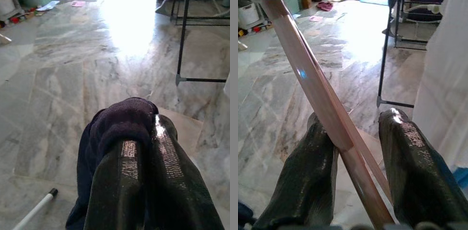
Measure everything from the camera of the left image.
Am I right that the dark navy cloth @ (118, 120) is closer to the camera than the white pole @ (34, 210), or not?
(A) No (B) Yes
B
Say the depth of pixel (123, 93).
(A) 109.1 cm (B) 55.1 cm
A
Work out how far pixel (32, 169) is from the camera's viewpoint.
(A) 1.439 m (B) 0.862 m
B
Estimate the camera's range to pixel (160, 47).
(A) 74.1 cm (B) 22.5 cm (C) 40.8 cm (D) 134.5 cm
D
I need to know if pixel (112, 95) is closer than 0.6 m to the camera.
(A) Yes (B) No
B
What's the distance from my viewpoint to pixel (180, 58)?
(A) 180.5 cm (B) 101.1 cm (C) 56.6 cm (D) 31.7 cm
B
